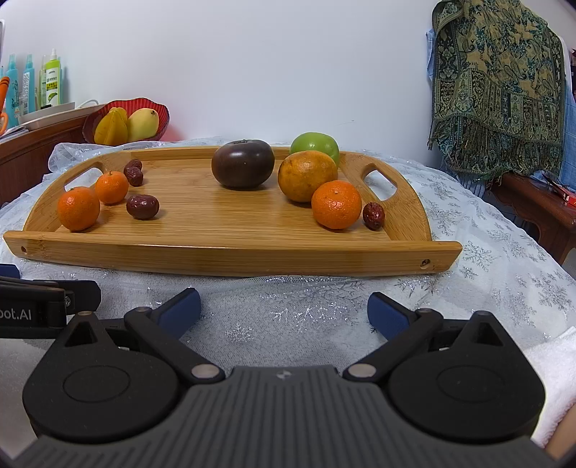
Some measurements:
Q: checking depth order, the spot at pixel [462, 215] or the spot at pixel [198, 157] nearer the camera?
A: The spot at pixel [462, 215]
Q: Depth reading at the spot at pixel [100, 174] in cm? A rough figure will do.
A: 31 cm
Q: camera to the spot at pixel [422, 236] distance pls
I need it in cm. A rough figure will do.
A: 18 cm
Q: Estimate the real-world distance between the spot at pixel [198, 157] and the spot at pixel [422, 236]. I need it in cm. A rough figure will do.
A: 31 cm
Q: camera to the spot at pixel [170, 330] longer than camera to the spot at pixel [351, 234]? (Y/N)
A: N
